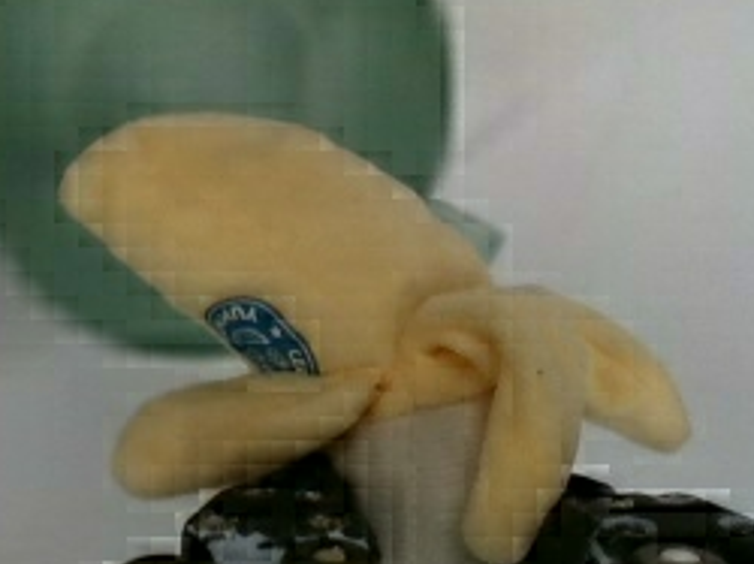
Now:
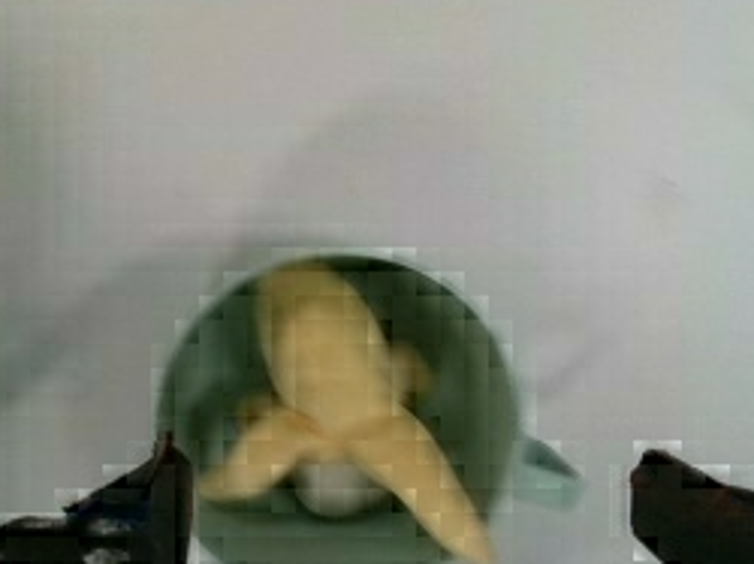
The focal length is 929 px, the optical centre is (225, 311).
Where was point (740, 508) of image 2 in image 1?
on the gripper
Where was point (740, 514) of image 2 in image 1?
on the gripper
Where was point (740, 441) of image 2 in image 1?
out of view
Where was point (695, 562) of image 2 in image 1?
on the gripper
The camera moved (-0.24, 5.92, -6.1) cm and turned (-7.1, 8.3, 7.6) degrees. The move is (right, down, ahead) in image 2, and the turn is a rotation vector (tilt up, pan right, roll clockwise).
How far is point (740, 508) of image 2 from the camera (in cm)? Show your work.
Same point in image 1: it moves with the camera, so can't triangulate
Depth ≈ 14.0 cm
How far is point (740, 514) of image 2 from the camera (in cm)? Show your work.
Same point in image 1: it moves with the camera, so can't triangulate
Depth ≈ 13.8 cm
